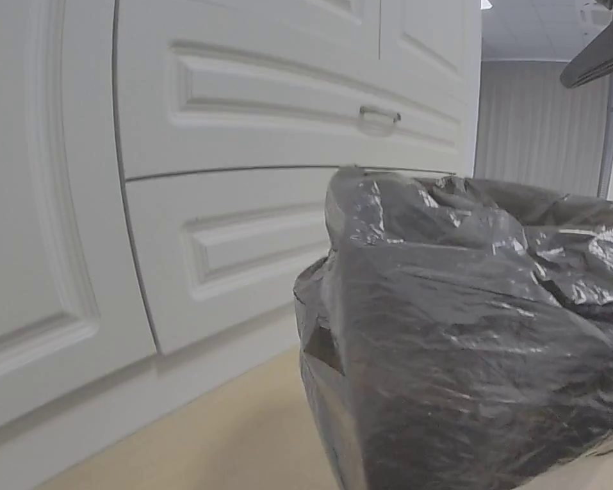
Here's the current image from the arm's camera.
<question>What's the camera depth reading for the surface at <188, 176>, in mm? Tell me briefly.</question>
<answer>About 350 mm.</answer>
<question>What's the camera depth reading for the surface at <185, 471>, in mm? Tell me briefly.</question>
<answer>About 270 mm.</answer>
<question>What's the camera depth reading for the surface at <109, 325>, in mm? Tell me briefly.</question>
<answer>About 303 mm.</answer>
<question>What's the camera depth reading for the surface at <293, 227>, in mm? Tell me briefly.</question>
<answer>About 463 mm.</answer>
